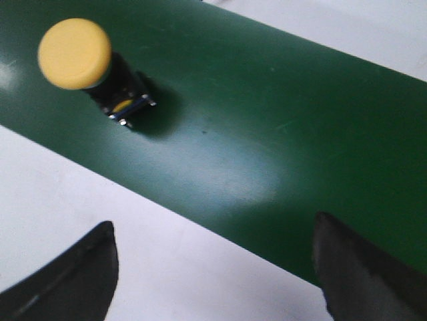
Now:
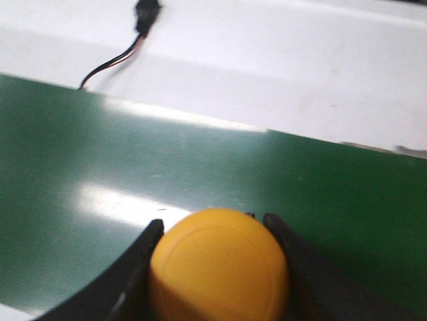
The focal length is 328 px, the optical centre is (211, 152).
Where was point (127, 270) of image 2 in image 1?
on the gripper
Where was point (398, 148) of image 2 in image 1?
out of view
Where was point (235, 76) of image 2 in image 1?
[359, 22]
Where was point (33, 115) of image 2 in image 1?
[170, 23]
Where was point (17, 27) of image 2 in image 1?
out of view
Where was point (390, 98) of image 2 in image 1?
out of view
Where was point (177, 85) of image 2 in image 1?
[296, 21]
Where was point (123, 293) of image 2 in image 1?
on the gripper
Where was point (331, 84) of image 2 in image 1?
out of view
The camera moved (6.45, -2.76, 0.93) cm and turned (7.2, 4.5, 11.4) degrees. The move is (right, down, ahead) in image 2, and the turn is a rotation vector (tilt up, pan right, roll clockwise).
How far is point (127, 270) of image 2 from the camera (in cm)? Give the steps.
Same point in image 1: it moves with the camera, so can't triangulate
Depth by eye ≈ 8.1 cm
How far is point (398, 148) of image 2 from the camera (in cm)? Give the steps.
Same point in image 1: out of view, so can't triangulate
Depth by eye ≈ 27.7 cm
